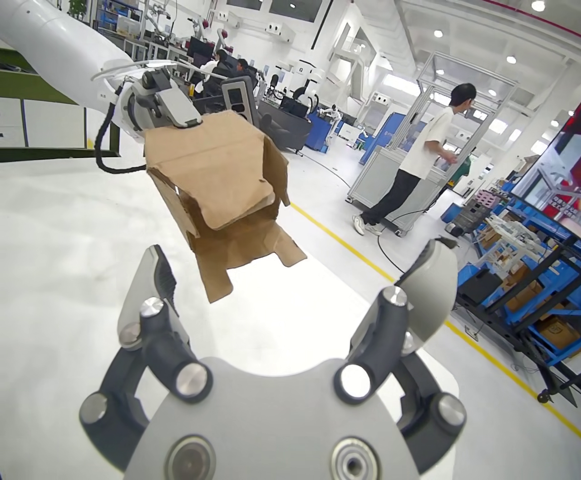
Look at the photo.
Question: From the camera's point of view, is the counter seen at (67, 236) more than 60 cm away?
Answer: no

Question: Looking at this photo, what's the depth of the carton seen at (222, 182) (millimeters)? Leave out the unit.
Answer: 128

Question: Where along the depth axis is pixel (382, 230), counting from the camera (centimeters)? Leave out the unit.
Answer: 287.9

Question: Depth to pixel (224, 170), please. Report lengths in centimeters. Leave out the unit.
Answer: 13.4

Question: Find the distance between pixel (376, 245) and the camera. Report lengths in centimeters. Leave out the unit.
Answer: 250.3

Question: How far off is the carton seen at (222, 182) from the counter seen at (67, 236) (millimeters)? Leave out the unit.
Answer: 428

